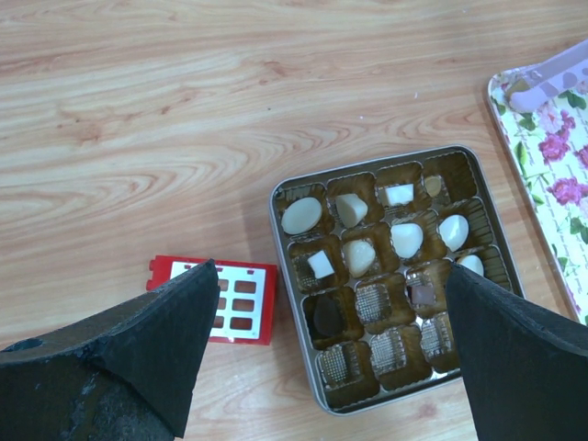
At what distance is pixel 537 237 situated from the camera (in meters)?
0.372

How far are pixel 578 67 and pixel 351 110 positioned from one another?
0.203 meters

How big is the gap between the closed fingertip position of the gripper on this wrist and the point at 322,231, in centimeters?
19.4

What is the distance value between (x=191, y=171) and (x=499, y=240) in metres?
0.277

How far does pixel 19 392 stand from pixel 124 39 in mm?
415

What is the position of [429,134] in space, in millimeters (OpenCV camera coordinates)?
(137, -87, 391)

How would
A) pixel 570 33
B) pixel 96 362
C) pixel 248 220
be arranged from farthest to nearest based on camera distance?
pixel 570 33 → pixel 248 220 → pixel 96 362

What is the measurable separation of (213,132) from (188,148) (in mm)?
27

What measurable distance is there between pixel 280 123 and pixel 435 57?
0.184 metres

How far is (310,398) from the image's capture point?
0.333 metres

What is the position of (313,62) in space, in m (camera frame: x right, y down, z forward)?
(0.021, -0.160, 0.404)

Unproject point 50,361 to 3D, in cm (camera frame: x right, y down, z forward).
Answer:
(-3.8, 2.2, 6.5)

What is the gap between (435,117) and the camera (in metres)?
0.396

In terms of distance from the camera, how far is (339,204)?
13.45 inches

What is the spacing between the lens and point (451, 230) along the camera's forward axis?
1.133ft

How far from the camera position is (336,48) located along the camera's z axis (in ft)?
1.341

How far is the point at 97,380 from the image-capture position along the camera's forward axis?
3.00 inches

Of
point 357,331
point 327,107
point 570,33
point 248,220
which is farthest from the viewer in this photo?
point 570,33

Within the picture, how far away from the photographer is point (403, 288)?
33.3 centimetres

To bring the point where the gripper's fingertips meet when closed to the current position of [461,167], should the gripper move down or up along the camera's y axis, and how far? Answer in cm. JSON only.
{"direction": "up", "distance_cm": 6.6}

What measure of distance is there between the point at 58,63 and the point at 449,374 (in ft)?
1.446

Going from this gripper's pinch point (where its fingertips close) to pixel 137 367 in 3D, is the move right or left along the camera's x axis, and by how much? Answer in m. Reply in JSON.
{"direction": "left", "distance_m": 0.048}

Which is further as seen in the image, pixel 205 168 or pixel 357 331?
pixel 205 168

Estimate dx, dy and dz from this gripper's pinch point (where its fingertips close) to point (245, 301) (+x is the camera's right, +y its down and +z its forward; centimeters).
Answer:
(-5.1, 4.5, 16.9)

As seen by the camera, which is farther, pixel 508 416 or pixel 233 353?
pixel 233 353

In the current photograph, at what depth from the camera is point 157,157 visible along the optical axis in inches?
14.80

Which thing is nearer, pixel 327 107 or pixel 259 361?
pixel 259 361
